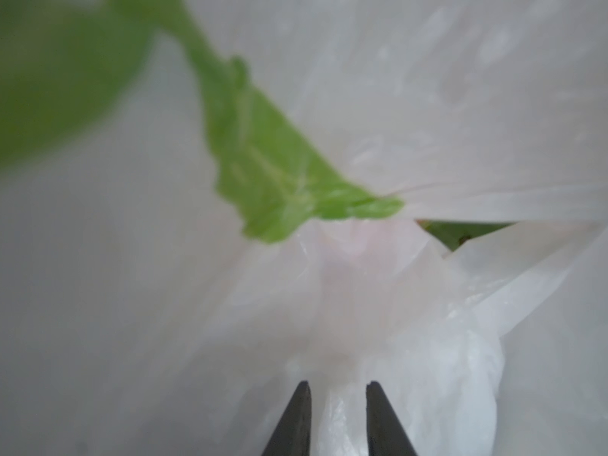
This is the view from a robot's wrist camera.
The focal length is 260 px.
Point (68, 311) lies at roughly 0.102 m from the camera.
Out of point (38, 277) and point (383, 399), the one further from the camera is point (38, 277).
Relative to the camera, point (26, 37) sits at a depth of 0.124 m.
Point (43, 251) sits 0.105 m from the camera.
